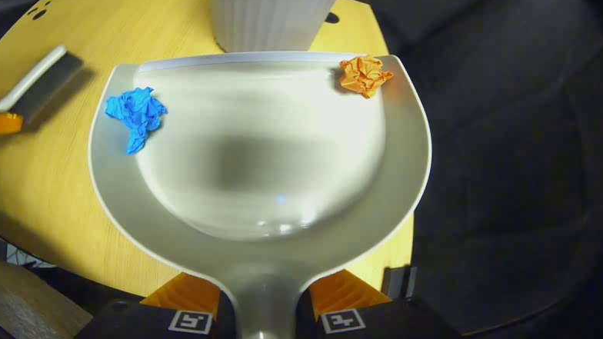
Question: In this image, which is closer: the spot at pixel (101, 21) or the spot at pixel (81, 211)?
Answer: The closer one is the spot at pixel (81, 211).

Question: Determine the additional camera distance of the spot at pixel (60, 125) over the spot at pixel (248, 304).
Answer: 120 millimeters.

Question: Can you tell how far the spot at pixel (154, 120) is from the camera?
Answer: Approximately 146 millimeters.

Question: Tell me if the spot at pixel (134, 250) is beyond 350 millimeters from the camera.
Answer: no

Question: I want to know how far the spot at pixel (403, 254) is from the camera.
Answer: It's roughly 281 millimeters from the lens.

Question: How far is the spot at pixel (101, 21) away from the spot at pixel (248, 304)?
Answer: ~516 millimeters

